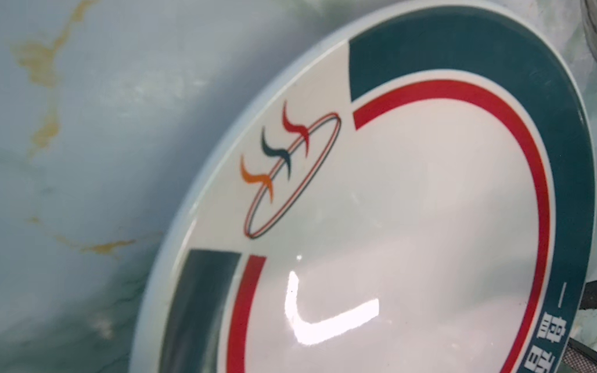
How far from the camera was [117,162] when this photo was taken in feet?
0.282

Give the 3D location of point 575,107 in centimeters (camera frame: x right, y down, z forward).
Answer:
(10.1, -2.7, 13.2)

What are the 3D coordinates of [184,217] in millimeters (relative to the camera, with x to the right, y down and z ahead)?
(-21, 6, 77)

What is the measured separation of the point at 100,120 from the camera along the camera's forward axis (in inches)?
3.27

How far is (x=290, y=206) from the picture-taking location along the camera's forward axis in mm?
95

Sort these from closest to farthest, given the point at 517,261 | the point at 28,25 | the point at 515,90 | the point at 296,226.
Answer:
1. the point at 28,25
2. the point at 296,226
3. the point at 515,90
4. the point at 517,261

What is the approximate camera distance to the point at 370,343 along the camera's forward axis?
124 mm

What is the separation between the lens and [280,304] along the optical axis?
0.103 m

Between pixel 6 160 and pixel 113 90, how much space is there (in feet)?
0.072

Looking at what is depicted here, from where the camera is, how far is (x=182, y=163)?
92mm

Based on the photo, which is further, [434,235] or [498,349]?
[498,349]

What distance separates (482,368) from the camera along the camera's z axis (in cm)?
15.6

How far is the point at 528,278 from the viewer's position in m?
0.156

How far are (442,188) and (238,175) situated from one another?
72 millimetres

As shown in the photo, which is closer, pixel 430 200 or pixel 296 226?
pixel 296 226

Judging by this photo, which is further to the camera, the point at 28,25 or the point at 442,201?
the point at 442,201

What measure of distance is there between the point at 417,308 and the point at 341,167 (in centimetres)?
6.3

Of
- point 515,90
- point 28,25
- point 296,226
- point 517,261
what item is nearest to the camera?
point 28,25

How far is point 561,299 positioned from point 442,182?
99mm

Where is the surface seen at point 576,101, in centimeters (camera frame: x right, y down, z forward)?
(10.0, -2.8, 13.1)

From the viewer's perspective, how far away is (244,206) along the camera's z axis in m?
0.085

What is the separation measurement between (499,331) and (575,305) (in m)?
0.045
